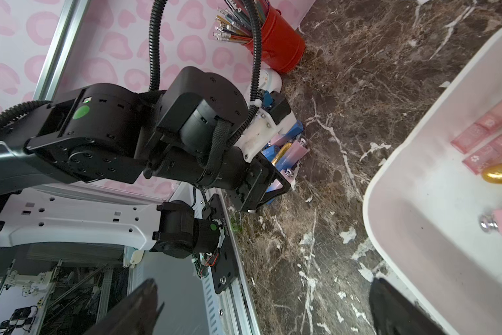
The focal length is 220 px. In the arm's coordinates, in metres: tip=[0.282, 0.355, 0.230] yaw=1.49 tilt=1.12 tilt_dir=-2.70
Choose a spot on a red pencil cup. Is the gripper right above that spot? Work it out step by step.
Red pencil cup: at (281, 41)
Spot straight below the gripper: (393, 263)
Gap right in the picture ≈ -0.140 m
Gap up in the picture ≈ 0.379 m
Picture right, in the arm's axes = (cos(yaw), sin(yaw)) = (cos(1.49), sin(1.49)) = (0.081, 0.997)
Picture up, in the arm's axes = (-sin(yaw), cos(yaw)) = (-0.997, 0.081)
Move = gap right × picture right + gap up × picture up = -0.140 × (0.081, 0.997) + 0.379 × (-0.997, 0.081) = (-0.389, -0.109) m
New position = tip + move = (0.282, 0.355) + (-0.389, -0.109) = (-0.107, 0.246) m
Distance to move = √((-0.389)² + (-0.109)²) = 0.404 m
Lined up (within 0.02 m)? 0.404 ≥ 0.02, so no
